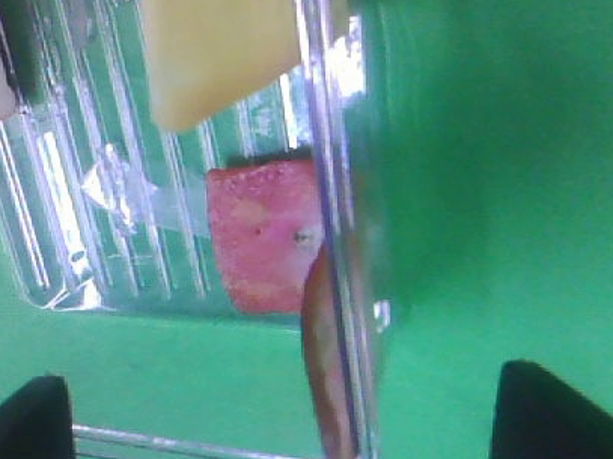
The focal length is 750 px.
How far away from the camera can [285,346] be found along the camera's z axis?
21.5 cm

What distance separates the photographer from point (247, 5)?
0.11m

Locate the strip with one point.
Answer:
[336, 422]

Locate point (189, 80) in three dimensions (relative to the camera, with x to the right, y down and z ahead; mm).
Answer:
(-16, -20, 101)

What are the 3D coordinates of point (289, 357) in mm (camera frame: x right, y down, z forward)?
(-5, 37, 216)

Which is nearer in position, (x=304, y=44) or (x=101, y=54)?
(x=304, y=44)

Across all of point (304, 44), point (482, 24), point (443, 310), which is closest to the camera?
point (304, 44)

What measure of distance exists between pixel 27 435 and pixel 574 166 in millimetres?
123

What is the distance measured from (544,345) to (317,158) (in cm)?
9.0

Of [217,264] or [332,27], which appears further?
[217,264]

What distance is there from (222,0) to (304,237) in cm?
8.8

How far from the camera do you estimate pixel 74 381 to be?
0.830ft

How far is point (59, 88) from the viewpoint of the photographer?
0.659 ft

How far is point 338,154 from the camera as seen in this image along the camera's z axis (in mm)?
129

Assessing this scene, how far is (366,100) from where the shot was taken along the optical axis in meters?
0.17

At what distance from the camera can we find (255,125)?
0.608 ft

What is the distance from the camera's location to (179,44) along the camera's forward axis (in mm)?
98

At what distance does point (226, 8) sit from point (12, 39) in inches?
4.61
